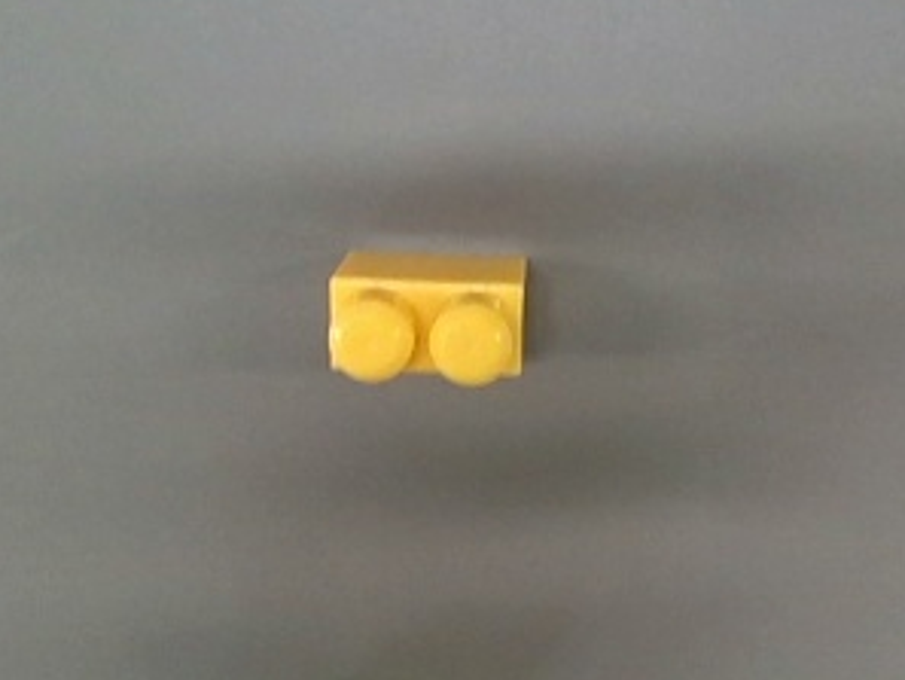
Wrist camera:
Q1. how long is the yellow block near column 406, row 312 actually, not in the image
A1. Roughly 61 mm.

